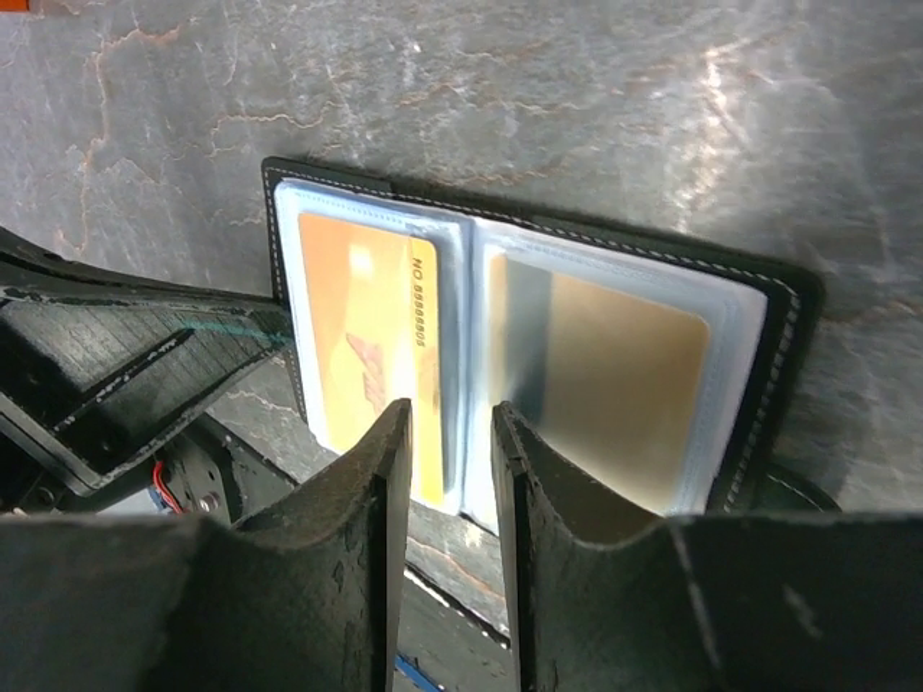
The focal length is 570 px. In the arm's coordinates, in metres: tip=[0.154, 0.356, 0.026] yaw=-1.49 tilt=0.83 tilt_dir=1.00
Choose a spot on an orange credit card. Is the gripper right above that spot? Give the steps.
Orange credit card: at (372, 277)
Spot straight below the gripper: (474, 400)
Error right in the picture ≈ -0.031 m
Error up in the picture ≈ 0.031 m
Picture right, in the arm's axes = (cos(yaw), sin(yaw)) = (cos(-1.49), sin(-1.49)) = (0.081, -0.997)
Picture up, in the arm's axes = (-sin(yaw), cos(yaw)) = (0.997, 0.081)
Move = error right * picture right + error up * picture up = -0.031 * (0.081, -0.997) + 0.031 * (0.997, 0.081) = (0.028, 0.033) m
New position = tip + move = (0.154, 0.356) + (0.028, 0.033) = (0.182, 0.389) m
Distance to move = sqrt(0.028^2 + 0.033^2) = 0.043 m
Lined up (within 0.02 m)? 0.043 >= 0.02, so no
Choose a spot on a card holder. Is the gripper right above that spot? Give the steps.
Card holder: at (645, 346)
Spot straight below the gripper: (474, 400)
Error right in the picture ≈ 0.046 m
Error up in the picture ≈ 0.029 m
Picture right, in the arm's axes = (cos(yaw), sin(yaw)) = (cos(-1.49), sin(-1.49)) = (0.081, -0.997)
Picture up, in the arm's axes = (-sin(yaw), cos(yaw)) = (0.997, 0.081)
Move = error right * picture right + error up * picture up = 0.046 * (0.081, -0.997) + 0.029 * (0.997, 0.081) = (0.033, -0.044) m
New position = tip + move = (0.154, 0.356) + (0.033, -0.044) = (0.187, 0.312) m
Distance to move = sqrt(0.033^2 + (-0.044)^2) = 0.055 m
Lined up (within 0.02 m)? 0.055 >= 0.02, so no
